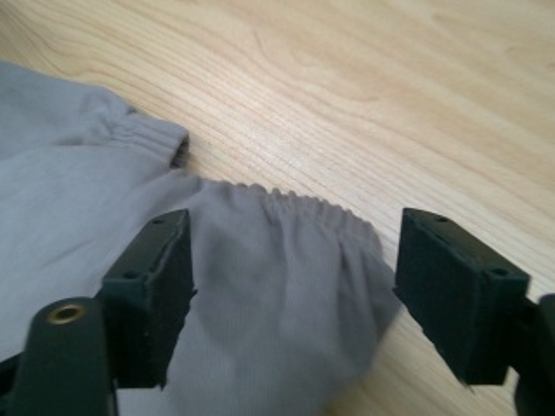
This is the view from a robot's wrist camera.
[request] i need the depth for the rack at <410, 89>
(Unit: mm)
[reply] Not found
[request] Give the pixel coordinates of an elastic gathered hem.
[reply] <287, 208>
